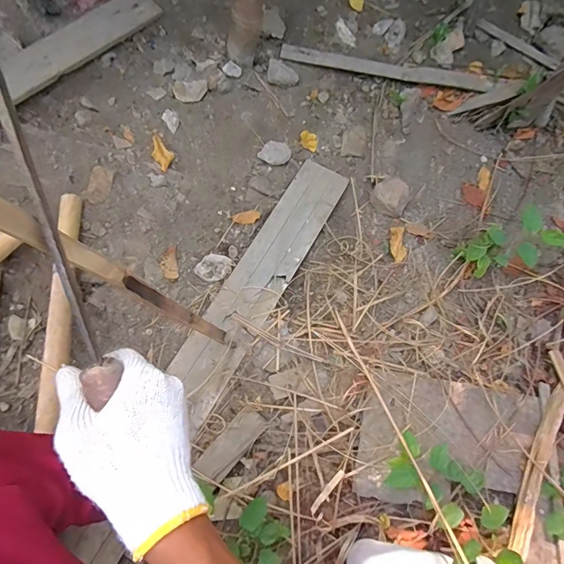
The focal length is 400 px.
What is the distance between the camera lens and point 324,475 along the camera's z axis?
2.245 ft

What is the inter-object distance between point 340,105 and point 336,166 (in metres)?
0.159

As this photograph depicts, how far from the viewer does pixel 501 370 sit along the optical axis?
75.6 centimetres

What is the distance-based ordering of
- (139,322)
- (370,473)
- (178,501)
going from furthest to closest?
(139,322), (370,473), (178,501)

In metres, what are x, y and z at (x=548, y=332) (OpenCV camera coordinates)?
(0.524, 0.098, 0.789)

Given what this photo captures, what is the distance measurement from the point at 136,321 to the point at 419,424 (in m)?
0.550

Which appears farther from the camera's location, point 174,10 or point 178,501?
point 174,10

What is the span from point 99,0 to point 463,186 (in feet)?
3.066

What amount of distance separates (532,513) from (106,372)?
0.694 meters

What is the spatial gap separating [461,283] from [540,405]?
25.7 centimetres

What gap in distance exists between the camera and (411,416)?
0.703m

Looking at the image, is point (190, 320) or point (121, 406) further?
point (190, 320)

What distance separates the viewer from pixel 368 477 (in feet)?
2.252

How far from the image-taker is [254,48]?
91.3 centimetres

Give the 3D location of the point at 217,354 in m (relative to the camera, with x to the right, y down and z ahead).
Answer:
(-0.123, 0.139, 0.764)

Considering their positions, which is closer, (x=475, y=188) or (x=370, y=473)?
(x=370, y=473)

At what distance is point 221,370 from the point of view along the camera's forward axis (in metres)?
0.752

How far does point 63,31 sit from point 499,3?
1053 mm

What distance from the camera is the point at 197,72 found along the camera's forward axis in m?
0.904

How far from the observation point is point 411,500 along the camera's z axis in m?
0.664

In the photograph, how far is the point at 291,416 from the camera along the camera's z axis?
2.272 ft

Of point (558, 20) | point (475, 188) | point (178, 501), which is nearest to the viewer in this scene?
point (178, 501)

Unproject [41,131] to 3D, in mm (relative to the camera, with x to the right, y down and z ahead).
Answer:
(-511, -321, 854)
